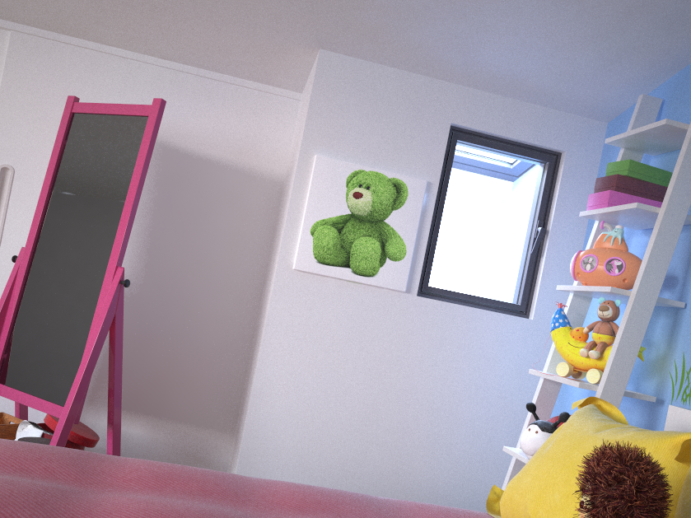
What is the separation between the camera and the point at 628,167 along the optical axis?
2474mm

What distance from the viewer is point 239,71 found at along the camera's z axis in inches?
120

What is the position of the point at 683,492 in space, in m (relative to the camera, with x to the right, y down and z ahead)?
(0.57, 0.40, 1.24)

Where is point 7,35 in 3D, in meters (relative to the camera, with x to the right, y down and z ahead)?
(-1.36, -0.90, 2.95)

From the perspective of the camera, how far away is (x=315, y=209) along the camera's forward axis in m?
2.77

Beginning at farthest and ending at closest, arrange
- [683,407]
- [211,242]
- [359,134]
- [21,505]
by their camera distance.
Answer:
1. [211,242]
2. [359,134]
3. [683,407]
4. [21,505]

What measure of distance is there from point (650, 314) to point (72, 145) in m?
2.08

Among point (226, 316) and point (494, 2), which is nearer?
point (494, 2)

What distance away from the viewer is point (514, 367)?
294 cm

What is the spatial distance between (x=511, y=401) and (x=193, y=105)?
1.79m

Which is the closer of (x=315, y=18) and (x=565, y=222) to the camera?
(x=315, y=18)

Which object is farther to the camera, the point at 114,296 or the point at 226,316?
the point at 226,316

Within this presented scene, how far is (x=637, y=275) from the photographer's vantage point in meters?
2.27

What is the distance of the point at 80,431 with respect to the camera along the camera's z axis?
2542 mm

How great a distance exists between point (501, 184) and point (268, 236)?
3.25 ft

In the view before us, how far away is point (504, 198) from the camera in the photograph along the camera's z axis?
9.88ft

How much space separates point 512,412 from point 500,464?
22 cm

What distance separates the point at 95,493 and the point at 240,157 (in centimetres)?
195

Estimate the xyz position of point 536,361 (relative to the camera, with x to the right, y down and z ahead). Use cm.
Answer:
(77, 42, 296)

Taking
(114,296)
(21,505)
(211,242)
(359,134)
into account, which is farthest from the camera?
(211,242)

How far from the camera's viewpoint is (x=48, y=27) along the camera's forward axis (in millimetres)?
2925

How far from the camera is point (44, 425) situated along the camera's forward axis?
8.60ft

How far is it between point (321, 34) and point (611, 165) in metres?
1.13
